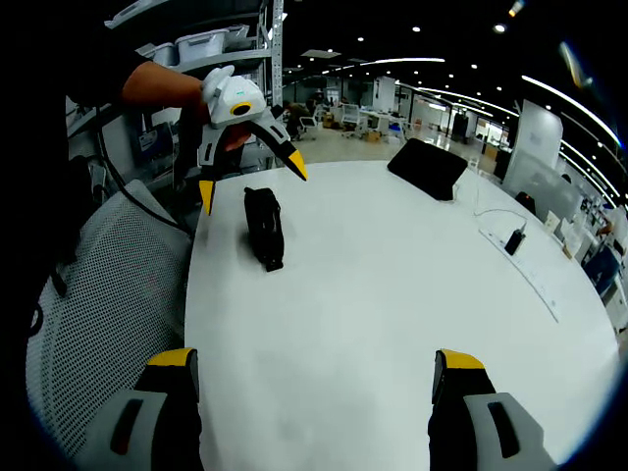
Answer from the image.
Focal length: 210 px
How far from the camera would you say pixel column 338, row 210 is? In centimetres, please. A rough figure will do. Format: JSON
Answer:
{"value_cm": 39}
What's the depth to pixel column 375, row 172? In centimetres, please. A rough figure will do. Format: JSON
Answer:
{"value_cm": 56}
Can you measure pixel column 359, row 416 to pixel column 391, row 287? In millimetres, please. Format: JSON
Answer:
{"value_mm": 165}
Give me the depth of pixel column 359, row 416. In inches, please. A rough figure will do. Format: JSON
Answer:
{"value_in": 6}
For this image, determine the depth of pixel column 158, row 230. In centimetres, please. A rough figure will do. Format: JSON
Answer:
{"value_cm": 26}
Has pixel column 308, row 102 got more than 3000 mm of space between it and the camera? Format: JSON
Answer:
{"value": true}
